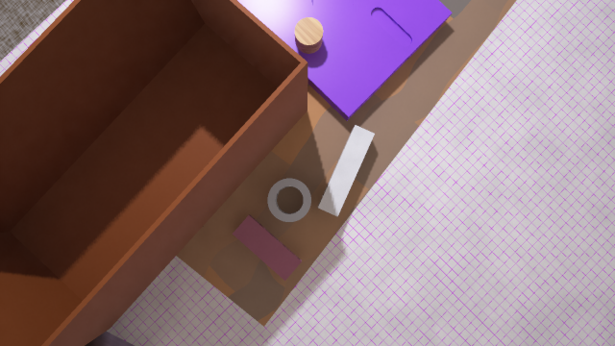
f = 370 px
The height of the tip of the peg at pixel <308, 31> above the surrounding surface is 2.4 centimeters.
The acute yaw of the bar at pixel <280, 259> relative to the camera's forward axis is 50°.
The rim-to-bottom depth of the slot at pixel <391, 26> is 0.4 centimeters.
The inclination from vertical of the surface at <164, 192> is 90°.
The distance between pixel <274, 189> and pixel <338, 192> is 7.4 centimeters.
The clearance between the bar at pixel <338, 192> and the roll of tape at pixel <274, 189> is 0.8 centimeters.
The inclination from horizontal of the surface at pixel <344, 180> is 0°.
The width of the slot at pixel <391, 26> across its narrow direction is 1.6 centimeters.
